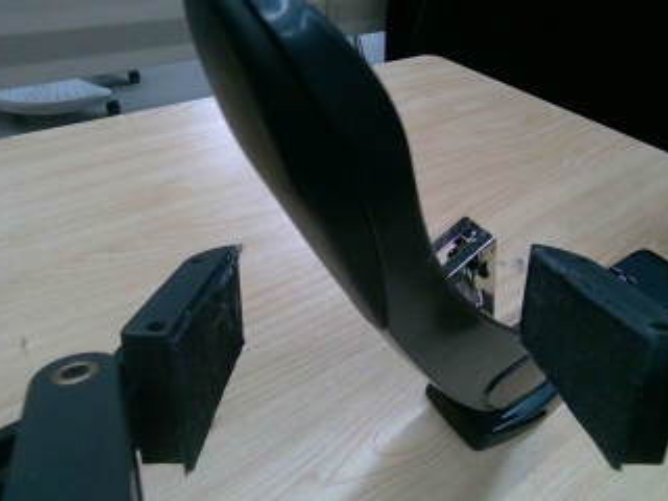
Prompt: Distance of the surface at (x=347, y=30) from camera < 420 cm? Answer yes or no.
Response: yes

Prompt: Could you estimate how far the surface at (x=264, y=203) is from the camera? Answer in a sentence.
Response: I'd say 40.0 cm.

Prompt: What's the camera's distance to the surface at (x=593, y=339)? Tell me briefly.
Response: About 7.8 cm from the camera.

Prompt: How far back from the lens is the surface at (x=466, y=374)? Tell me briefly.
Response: 16.2 cm.

